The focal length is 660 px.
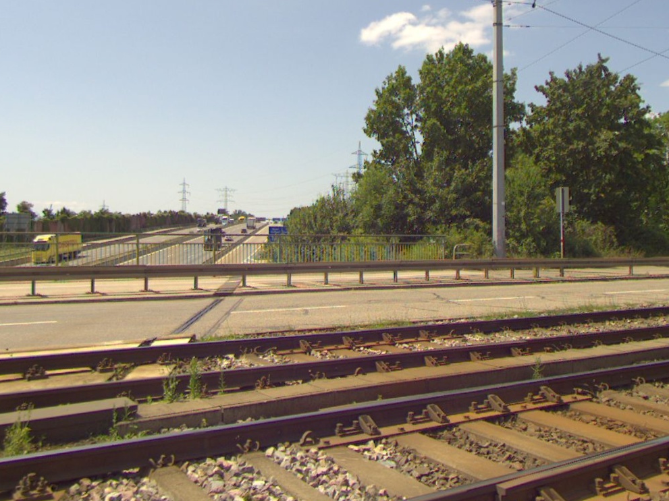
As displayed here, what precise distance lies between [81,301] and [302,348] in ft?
27.1

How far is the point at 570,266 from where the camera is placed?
1193 inches

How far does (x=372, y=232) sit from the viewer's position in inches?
1204

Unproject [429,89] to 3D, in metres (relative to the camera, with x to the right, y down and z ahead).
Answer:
(4.57, -7.58, 32.56)

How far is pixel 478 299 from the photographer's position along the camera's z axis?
53.3 feet

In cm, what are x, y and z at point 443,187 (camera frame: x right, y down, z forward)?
(495, -280, 3087)

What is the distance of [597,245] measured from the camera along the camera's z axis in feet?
115

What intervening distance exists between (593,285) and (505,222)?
33.9ft

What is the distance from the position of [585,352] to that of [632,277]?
20.7m

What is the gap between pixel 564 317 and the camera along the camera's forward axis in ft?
36.6

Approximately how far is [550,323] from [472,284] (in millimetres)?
10593

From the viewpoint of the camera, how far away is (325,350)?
823 centimetres

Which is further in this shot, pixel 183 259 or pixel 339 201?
pixel 339 201

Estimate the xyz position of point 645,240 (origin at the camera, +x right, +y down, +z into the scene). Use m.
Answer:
(16.56, -0.57, 36.97)

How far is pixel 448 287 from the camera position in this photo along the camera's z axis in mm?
20253

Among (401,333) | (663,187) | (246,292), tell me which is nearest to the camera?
(401,333)

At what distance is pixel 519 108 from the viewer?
32.9 metres

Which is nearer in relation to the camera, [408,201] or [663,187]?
[408,201]

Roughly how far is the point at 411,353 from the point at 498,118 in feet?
73.9

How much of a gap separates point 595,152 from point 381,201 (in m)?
11.9

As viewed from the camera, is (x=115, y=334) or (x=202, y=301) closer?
(x=115, y=334)

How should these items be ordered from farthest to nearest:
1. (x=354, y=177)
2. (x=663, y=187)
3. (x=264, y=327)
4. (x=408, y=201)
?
(x=663, y=187)
(x=354, y=177)
(x=408, y=201)
(x=264, y=327)

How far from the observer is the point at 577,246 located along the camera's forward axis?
32.5 metres
